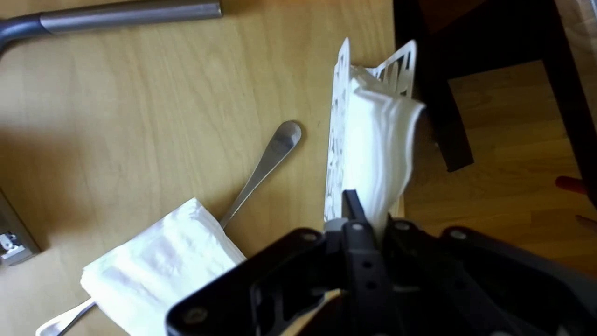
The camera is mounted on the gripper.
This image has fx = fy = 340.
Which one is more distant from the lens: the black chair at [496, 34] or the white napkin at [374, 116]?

It's the black chair.

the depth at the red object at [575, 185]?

It's 50 centimetres away.

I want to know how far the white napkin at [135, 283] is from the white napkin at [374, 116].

Approximately 32 centimetres.

